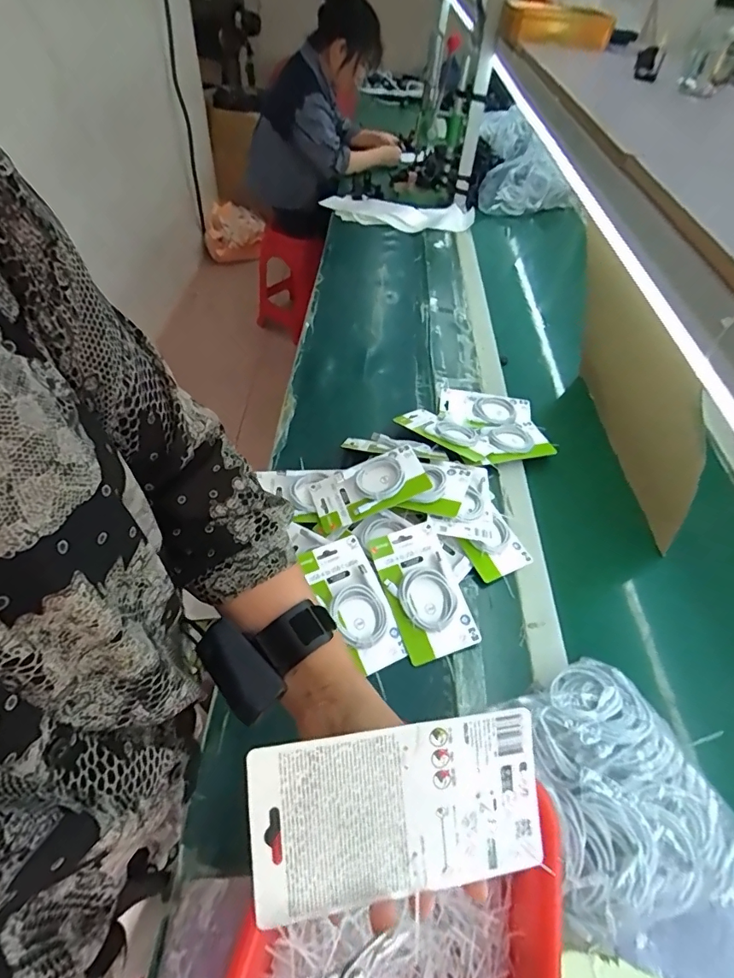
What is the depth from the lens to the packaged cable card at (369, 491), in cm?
74.9
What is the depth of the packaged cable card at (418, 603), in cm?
66.0
